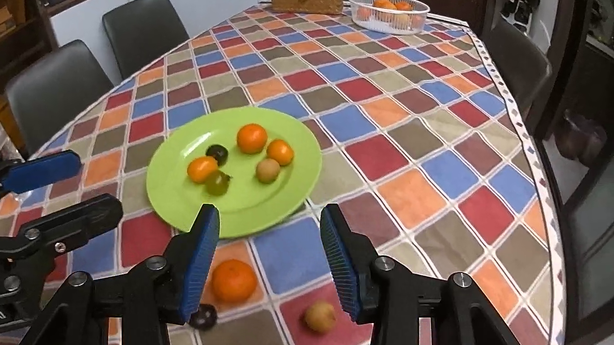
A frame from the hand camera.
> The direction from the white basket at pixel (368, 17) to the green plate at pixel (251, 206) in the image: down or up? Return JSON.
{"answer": "down"}
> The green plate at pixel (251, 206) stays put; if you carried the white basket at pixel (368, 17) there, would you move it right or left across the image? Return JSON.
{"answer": "left"}
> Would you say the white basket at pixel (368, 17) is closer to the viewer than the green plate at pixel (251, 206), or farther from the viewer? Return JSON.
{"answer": "farther"}
